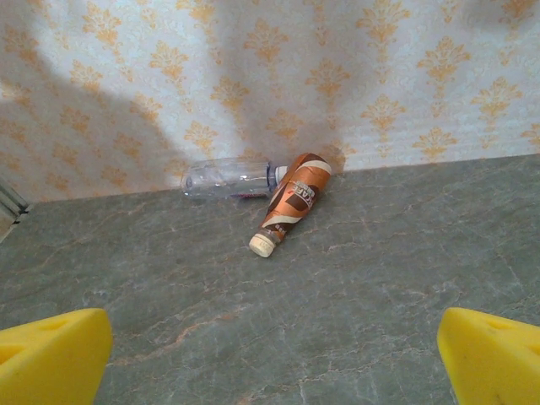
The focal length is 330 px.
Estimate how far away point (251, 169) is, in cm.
52.6
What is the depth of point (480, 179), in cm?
46.3
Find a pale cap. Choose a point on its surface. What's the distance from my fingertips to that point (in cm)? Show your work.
Where the fingertips would meet: pixel (274, 323), depth ≈ 9.3 cm
Pale cap: pixel (262, 245), depth ≈ 43.6 cm
Forward = object depth − fingertip depth = 43.6 − 9.3 = 34.3 cm
Right of the fingertips ≈ -1.4 cm
Down from the fingertips ≈ 2.5 cm
Total distance = √(forward² + right² + down²) = √(34.3² + (-1.4)² + 2.5²) = 34.4 cm
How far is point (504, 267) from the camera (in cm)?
36.6
